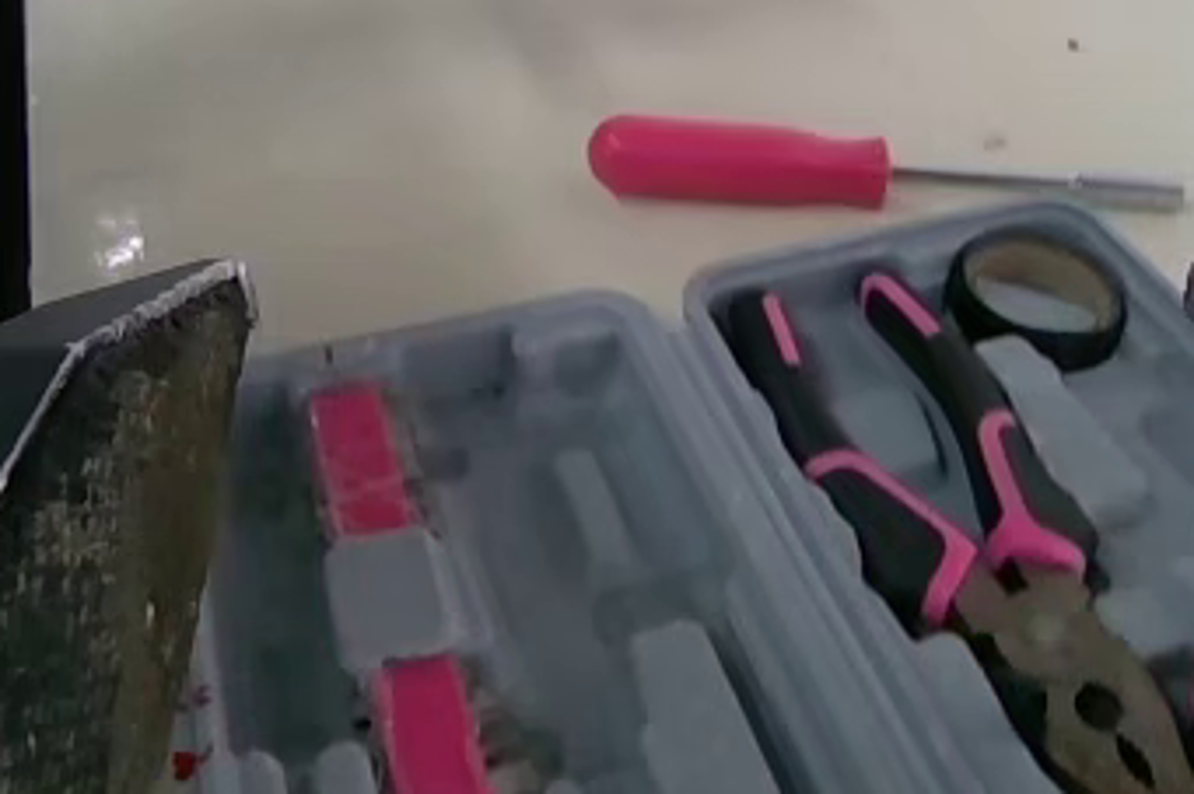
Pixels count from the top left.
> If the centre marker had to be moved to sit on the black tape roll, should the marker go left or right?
right
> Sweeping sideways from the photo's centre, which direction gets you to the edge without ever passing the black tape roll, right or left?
left
